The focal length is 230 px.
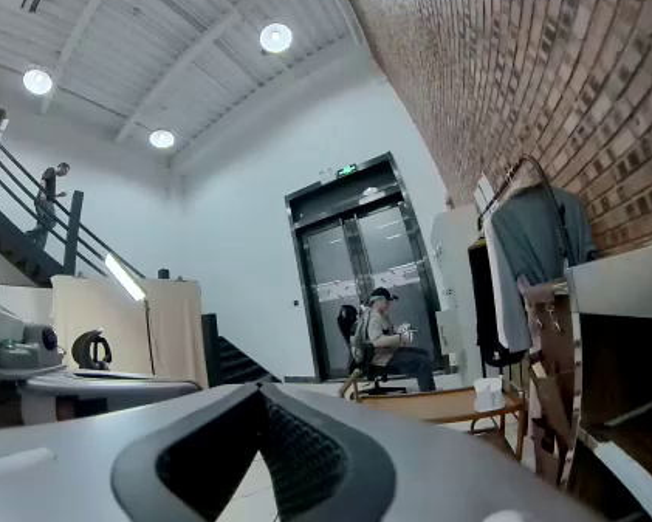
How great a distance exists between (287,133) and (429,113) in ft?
8.87

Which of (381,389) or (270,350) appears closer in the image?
(381,389)

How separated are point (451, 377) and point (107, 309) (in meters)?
4.30

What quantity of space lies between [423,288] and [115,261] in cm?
359.4

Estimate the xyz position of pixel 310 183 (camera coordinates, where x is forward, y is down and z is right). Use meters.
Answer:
(3.982, -1.332, -0.236)

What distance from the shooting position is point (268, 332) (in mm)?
3970

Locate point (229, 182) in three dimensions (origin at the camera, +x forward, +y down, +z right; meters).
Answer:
(4.603, -1.720, -1.986)

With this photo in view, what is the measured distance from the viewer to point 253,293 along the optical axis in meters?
4.14

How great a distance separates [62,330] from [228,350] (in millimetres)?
2866

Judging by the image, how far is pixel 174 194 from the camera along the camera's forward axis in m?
4.96

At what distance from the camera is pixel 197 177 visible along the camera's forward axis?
499.0cm

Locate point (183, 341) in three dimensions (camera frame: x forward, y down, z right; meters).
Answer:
(2.560, 1.056, -1.793)

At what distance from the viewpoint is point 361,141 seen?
147.81 inches

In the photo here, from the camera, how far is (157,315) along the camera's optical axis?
237.3cm

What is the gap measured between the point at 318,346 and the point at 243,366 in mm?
1402

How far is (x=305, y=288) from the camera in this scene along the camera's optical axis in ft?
12.67

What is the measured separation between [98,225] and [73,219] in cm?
141.2

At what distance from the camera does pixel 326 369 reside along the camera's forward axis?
145.45 inches

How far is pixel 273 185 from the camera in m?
4.23

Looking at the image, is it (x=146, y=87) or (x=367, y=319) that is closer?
(x=367, y=319)

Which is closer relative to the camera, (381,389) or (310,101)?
(381,389)
